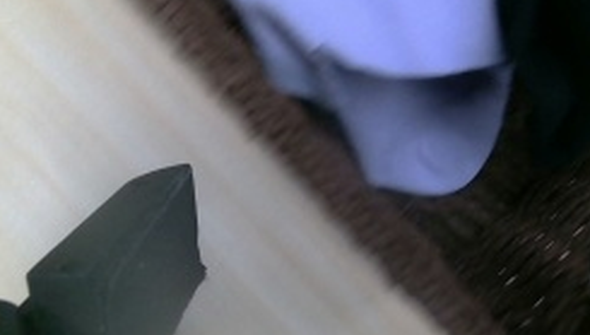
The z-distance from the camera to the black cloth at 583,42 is 7 inches.
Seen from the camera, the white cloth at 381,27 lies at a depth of 7 inches.
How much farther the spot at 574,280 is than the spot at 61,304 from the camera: 4 inches.
